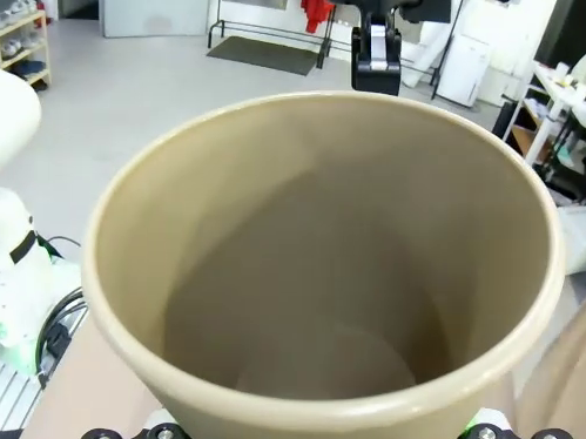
Point <72, 66> is how far from the camera? Tell me briefly. Approximately 3.09 m.
Quick sanity check: point <322, 58> more than 2.1 m out from the camera? Write 1 for yes and 0 for no. 1
What is the depth value of point <317, 88>? Tell me briefly. I'd estimate 3.19 m.
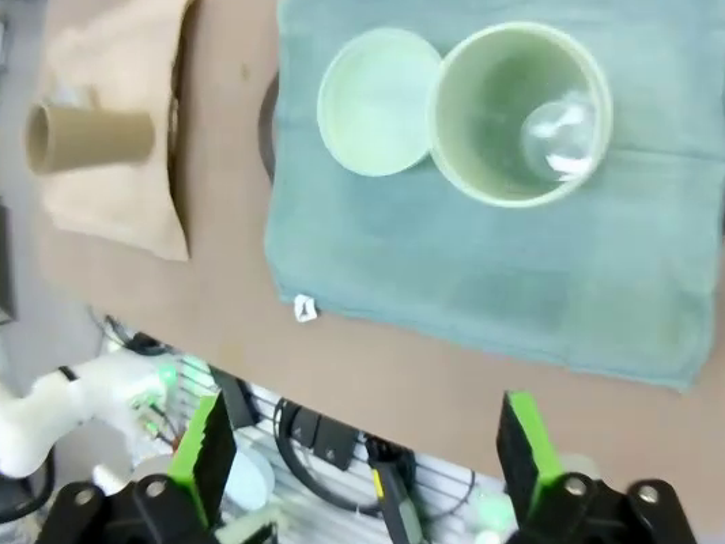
Point <295, 108> is how far from the camera? Tell me briefly. Approximately 0.45 m.
Quick sanity check: point <684, 155> more than 0.13 m out from the camera? Write 1 for yes and 0 for no. 1
What is the depth value of point <207, 10>? Tell me briefly. I'd estimate 0.51 m.
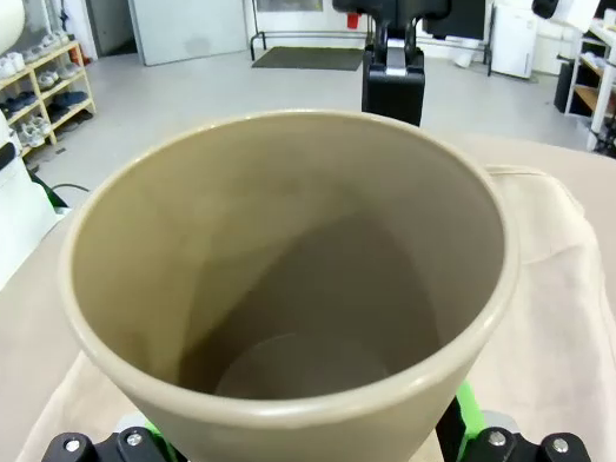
Point <212, 4> is how far from the camera? Tell me briefly. Approximately 3.43 m.
Quick sanity check: point <84, 238> more than 0.04 m out from the camera? Write 1 for yes and 0 for no. 1
What is the depth value of point <160, 401>? Tell me briefly. I'd estimate 0.06 m.
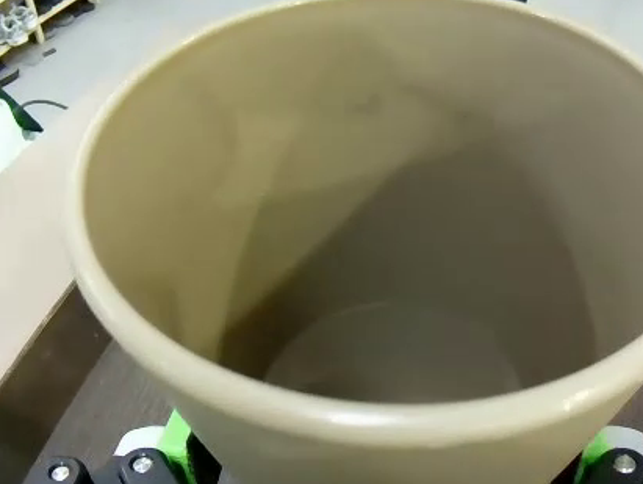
Point <609, 19> is how far from the camera? Tell me briefly. Approximately 2.39 m.
Quick sanity check: point <58, 25> more than 1.3 m out from the camera? Write 1 for yes and 0 for no. 1
What is the depth value of point <596, 315>? Tell me briefly. I'd estimate 0.11 m.
